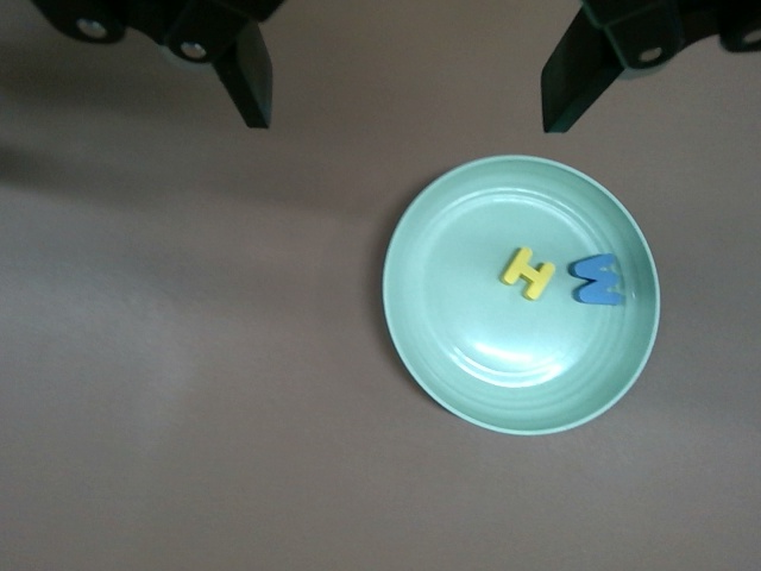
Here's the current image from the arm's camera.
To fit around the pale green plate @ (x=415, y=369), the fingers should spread 0.199 metres.
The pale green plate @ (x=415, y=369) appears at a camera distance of 0.314 metres.
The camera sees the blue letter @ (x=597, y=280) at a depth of 0.343 metres.
